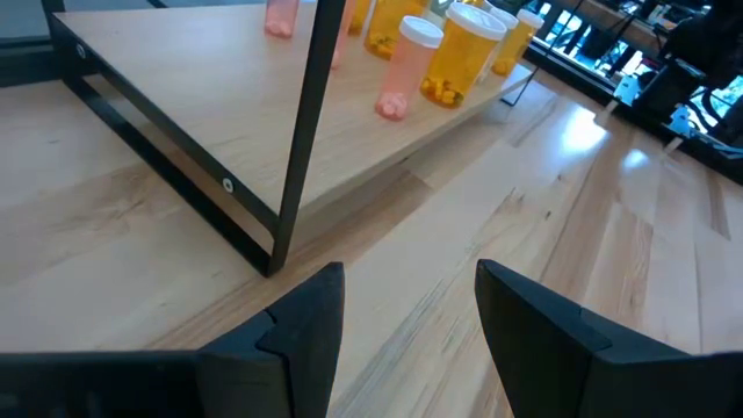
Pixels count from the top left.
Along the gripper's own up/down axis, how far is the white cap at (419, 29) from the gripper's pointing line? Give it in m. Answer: The up/down move of the end effector in its own frame that lines it up with the white cap at (419, 29) is 0.082 m up.
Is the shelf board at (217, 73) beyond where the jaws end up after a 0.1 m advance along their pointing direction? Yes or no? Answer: Yes
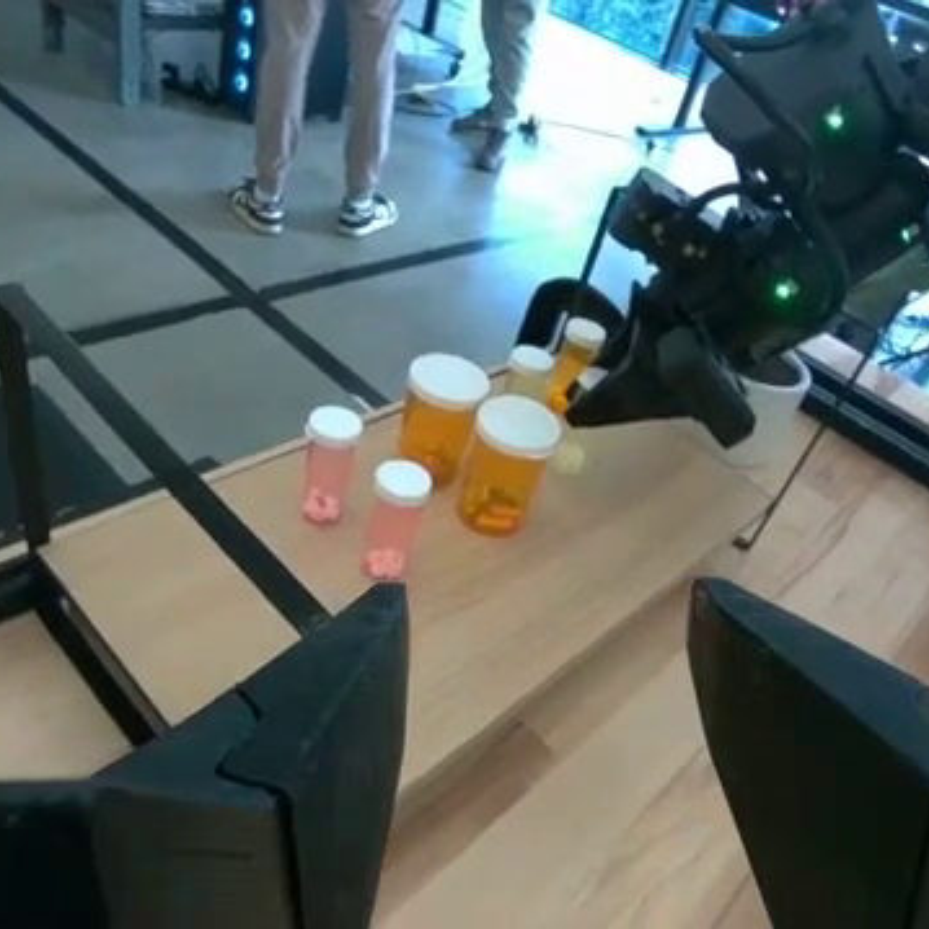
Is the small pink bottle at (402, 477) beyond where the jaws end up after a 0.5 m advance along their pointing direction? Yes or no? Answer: No
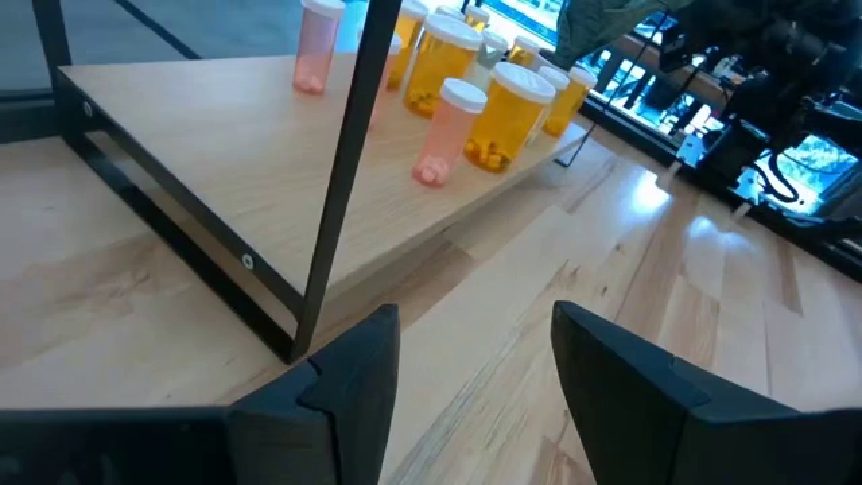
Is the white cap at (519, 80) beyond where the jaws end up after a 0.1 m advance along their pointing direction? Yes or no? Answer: Yes
